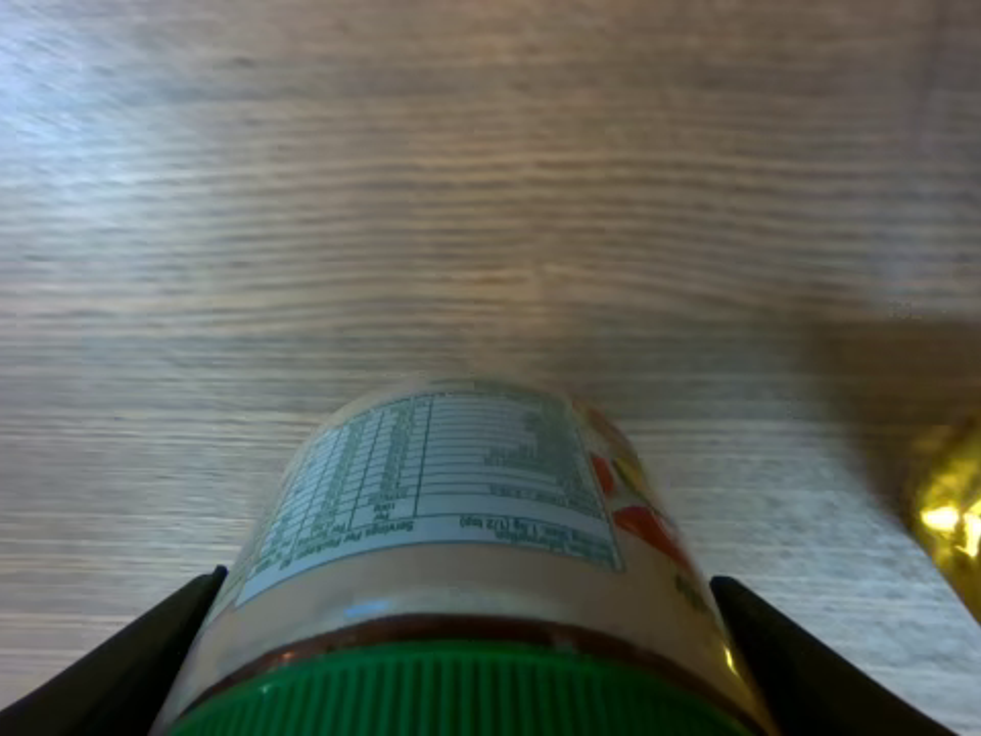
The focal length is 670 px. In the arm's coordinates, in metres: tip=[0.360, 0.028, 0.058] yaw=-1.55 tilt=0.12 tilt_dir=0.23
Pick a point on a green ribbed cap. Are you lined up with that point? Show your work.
Green ribbed cap: pixel (444, 687)
Going straight down, the gripper lands at: (476, 423)
Offset right in the picture ≈ -0.001 m
Offset up in the picture ≈ 0.022 m (as if seen from straight overhead; perspective puts the point's pixel below the landing spot)
Picture right, in the arm's axes = (cos(yaw), sin(yaw)) = (cos(-1.55), sin(-1.55)) = (0.021, -1.000)
Picture up, in the arm's axes = (-sin(yaw), cos(yaw)) = (1.000, 0.021)
Move = offset right * picture right + offset up * picture up = -0.001 * (0.021, -1.000) + 0.022 * (1.000, 0.021) = (0.022, 0.001) m
Target = tip + move = (0.360, 0.028) + (0.022, 0.001) = (0.382, 0.029) m
Length of the move = sqrt(0.022^2 + 0.001^2) = 0.022 m
Lined up (within 0.02 m)? 0.022 >= 0.02, so no
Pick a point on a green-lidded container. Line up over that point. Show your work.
Green-lidded container: pixel (462, 595)
Going straight down, the gripper lands at: (476, 423)
Offset right in the picture ≈ 0.000 m
Offset up in the picture ≈ 0.024 m (as if seen from straight overhead; perspective puts the point's pixel below the landing spot)
Picture right, in the arm's axes = (cos(yaw), sin(yaw)) = (cos(-1.55), sin(-1.55)) = (0.021, -1.000)
Picture up, in the arm's axes = (-sin(yaw), cos(yaw)) = (1.000, 0.021)
Move = offset right * picture right + offset up * picture up = 0.000 * (0.021, -1.000) + 0.024 * (1.000, 0.021) = (0.024, 0.001) m
Target = tip + move = (0.360, 0.028) + (0.024, 0.001) = (0.384, 0.029) m
Length of the move = sqrt(0.024^2 + 0.001^2) = 0.024 m
Lined up before the move (within 0.02 m)? 0.024 >= 0.02, so no
